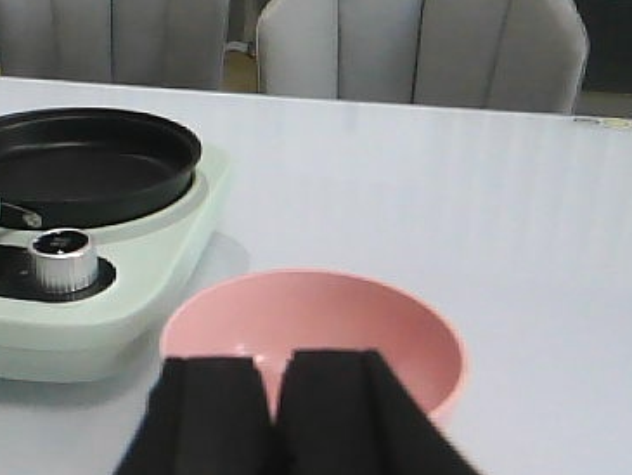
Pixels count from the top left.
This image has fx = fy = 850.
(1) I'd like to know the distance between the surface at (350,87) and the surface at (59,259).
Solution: 39.0 inches
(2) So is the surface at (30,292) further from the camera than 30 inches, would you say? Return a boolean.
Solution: false
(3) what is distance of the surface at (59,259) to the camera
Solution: 15.5 inches
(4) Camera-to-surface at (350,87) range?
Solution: 52.7 inches
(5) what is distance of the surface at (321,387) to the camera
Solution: 4.2 inches
